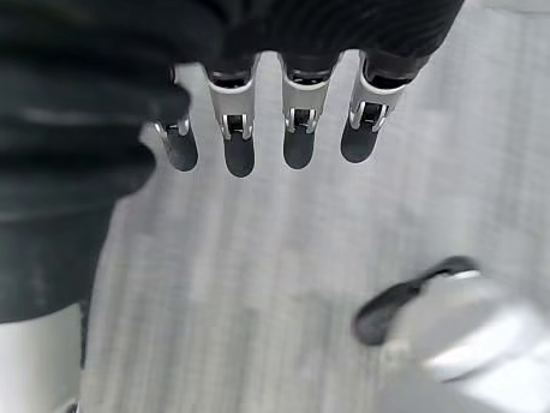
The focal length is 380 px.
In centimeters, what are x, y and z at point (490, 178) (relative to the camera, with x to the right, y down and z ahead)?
(31.5, -3.9, 61.8)

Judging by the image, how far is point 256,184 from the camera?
633mm

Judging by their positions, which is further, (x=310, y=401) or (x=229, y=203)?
(x=229, y=203)

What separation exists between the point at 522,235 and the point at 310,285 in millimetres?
309

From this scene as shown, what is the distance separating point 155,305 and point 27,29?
0.58 metres

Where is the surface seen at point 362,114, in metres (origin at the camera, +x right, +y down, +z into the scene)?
(0.034, -0.036, 0.162)

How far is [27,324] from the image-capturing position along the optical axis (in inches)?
2.17

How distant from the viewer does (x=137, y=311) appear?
57.2 cm

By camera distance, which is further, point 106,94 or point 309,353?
point 309,353

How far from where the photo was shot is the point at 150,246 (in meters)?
0.61

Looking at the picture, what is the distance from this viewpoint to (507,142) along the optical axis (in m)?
0.63

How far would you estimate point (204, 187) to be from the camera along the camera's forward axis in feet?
2.08

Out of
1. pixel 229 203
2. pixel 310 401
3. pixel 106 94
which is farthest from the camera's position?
pixel 229 203

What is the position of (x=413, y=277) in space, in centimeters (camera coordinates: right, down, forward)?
(20.2, 10.7, 58.2)

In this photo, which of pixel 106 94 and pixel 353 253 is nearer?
pixel 106 94

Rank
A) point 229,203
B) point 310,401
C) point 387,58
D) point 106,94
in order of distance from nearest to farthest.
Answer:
1. point 106,94
2. point 387,58
3. point 310,401
4. point 229,203

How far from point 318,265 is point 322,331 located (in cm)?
10.0

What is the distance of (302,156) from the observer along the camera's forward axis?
201 millimetres

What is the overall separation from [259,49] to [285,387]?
538 millimetres

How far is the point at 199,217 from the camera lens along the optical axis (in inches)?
24.41

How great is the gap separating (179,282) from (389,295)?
31.8 cm

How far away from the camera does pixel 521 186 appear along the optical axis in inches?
24.15

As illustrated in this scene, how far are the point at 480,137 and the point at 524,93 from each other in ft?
0.31
